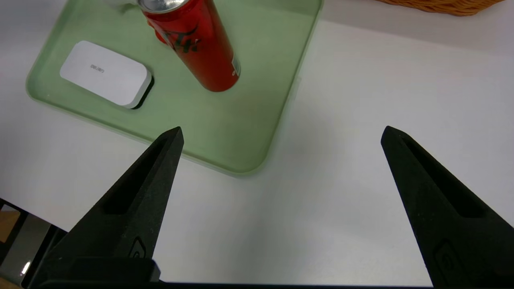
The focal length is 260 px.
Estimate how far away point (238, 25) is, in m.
0.35
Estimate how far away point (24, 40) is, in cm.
41.4
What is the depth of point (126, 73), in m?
0.33
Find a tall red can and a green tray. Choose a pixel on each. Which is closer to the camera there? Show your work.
Tall red can: at (184, 20), depth ~ 20.3 cm
Green tray: at (227, 119), depth ~ 32.3 cm
Depths: 20.3 < 32.3
Answer: tall red can
